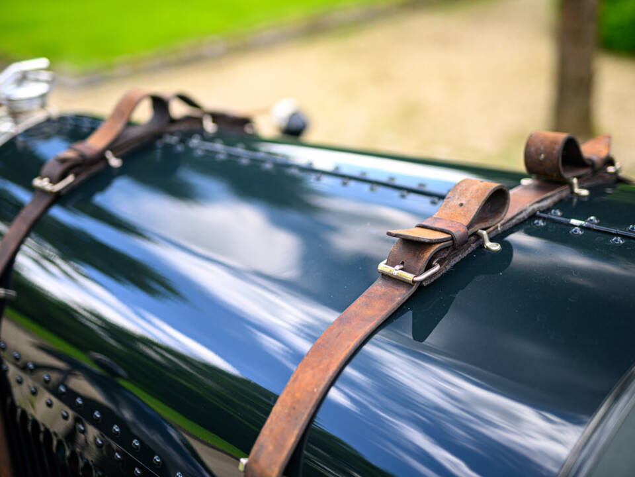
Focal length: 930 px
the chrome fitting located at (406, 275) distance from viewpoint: 71 centimeters
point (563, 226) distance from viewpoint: 78 centimeters
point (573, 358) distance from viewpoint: 64 centimeters
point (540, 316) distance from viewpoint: 68 centimeters
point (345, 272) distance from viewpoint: 77 centimeters
